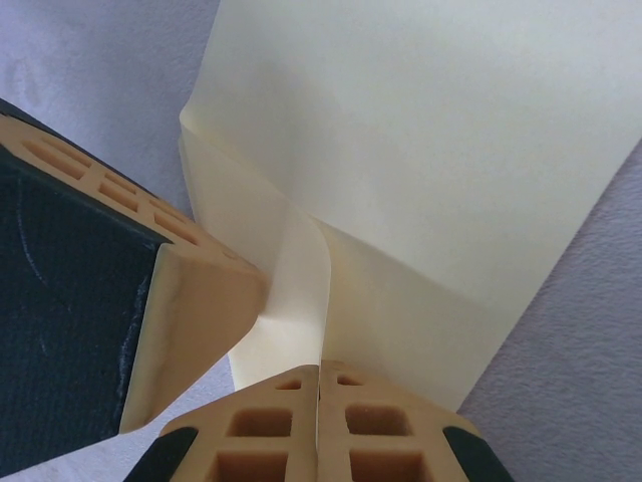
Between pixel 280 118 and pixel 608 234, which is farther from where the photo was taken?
pixel 280 118

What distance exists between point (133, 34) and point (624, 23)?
0.413ft

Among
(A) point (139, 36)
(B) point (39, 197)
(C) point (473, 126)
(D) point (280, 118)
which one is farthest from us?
(A) point (139, 36)

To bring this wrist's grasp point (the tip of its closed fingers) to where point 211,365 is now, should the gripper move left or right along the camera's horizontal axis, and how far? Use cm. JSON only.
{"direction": "left", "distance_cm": 2.4}

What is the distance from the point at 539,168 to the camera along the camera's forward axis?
7.0 centimetres

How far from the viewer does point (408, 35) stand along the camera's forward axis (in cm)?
8.0

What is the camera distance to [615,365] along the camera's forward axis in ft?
0.217

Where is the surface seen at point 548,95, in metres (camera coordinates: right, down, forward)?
(0.040, -0.025, 0.068)

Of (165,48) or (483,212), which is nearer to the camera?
(483,212)

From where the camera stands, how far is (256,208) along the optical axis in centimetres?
10.3

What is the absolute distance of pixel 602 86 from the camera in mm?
64

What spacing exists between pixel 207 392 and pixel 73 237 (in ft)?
0.253

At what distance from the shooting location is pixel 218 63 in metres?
0.106

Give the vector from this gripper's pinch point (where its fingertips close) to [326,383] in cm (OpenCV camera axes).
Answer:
(0.1, -0.5, -1.4)

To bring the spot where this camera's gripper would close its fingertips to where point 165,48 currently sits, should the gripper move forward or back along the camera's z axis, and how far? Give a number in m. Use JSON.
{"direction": "forward", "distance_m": 0.022}

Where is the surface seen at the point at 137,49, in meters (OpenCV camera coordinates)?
(-0.056, -0.059, 0.122)

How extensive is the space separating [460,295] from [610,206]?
29 millimetres

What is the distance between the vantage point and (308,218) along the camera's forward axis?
95mm

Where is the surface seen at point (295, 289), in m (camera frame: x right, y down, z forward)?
(-0.006, 0.013, 0.098)

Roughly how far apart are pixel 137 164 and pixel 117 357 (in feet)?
0.262

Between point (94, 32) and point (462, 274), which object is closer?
point (462, 274)

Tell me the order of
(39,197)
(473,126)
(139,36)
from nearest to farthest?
(39,197), (473,126), (139,36)

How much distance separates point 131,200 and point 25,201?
0.083 feet

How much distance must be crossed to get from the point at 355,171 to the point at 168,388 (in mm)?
58

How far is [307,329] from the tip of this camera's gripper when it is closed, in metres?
0.013

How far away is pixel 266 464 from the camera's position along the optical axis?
0.060m

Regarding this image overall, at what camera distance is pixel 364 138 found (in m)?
0.086
